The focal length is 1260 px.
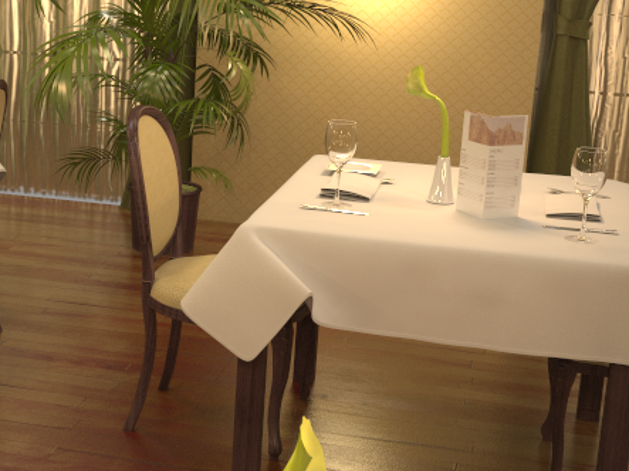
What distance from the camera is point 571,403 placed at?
4.27 metres

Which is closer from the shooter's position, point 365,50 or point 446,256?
point 446,256

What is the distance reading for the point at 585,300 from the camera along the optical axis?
306 cm

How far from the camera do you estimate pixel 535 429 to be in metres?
4.02

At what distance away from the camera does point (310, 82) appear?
625cm

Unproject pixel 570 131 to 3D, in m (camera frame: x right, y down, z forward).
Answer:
(1.20, -0.50, 6.13)

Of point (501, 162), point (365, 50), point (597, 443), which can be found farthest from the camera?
point (365, 50)

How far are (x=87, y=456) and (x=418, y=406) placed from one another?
1.14 meters

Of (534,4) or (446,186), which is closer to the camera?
(446,186)

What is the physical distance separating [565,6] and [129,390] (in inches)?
120

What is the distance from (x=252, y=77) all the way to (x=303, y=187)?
8.93 ft

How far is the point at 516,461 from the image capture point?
12.3 feet

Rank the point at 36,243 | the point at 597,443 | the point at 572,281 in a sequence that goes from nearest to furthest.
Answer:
the point at 572,281 → the point at 597,443 → the point at 36,243

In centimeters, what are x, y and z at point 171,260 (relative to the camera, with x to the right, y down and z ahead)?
(-44, 8, 386)

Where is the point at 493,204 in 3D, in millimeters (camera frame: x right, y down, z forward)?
(469, -82, 3414)

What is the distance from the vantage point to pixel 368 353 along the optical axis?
4.61m

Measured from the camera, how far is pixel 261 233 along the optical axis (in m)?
3.16

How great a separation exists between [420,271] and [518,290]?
23cm

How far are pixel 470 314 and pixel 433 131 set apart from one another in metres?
3.18

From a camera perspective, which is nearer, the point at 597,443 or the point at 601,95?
the point at 597,443

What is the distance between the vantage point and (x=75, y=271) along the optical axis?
5.38m

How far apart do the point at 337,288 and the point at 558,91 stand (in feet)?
10.6

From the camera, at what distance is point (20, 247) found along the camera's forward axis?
18.7 ft
